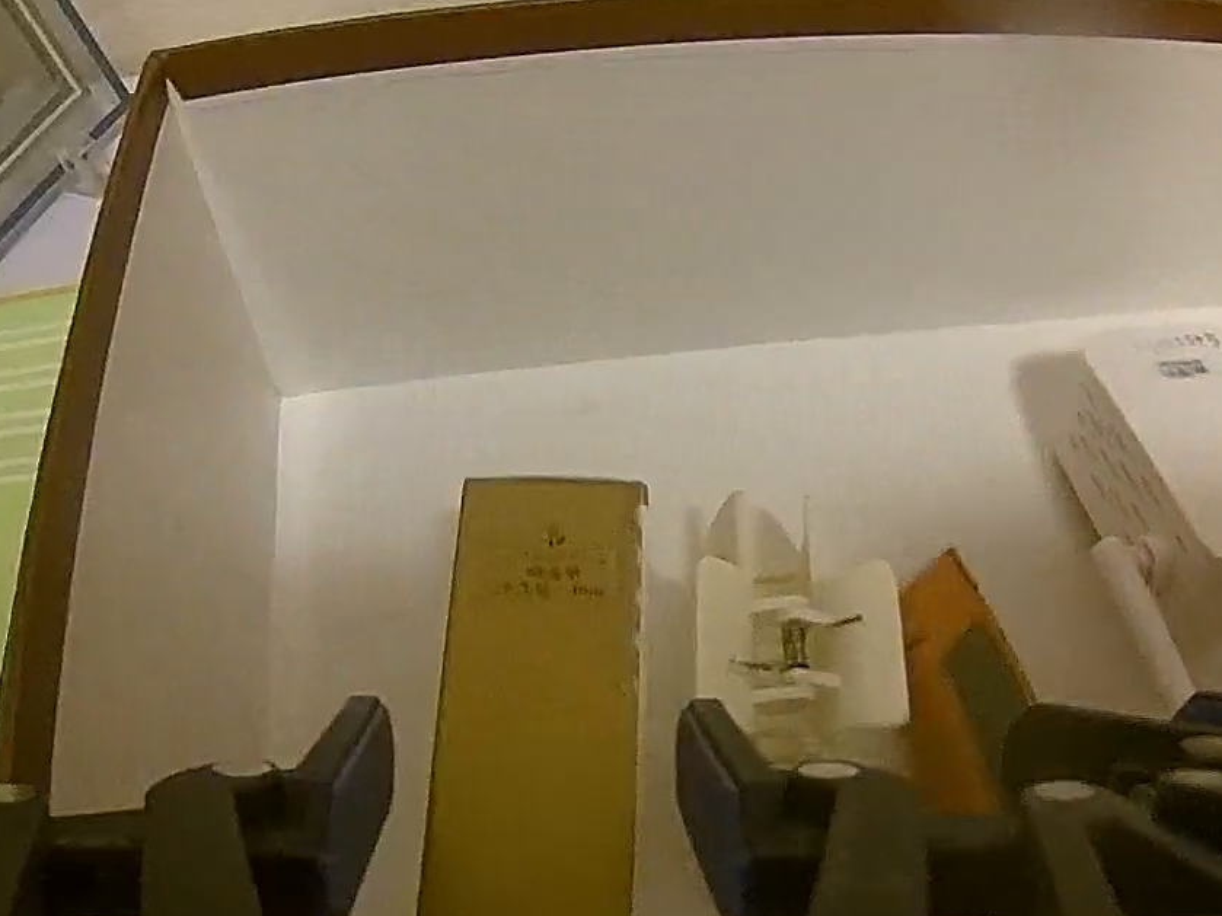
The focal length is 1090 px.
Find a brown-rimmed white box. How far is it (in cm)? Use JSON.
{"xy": [156, 347], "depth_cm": 19.5}
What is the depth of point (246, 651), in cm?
23.2
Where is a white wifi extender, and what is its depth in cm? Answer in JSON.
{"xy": [1221, 463], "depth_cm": 21.8}
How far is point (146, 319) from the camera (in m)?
0.189
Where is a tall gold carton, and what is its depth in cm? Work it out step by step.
Pixel: (538, 740)
Edge pixels: (434, 742), (639, 754)
Apparent span = √((639 − 434)² + (754 − 742)²) = 205 px
Actual span ≈ 3.5 cm
Depth = focal length × actual span / apparent span = 1090 × 3.5 / 205 = 18.6 cm
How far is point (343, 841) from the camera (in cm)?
10.9
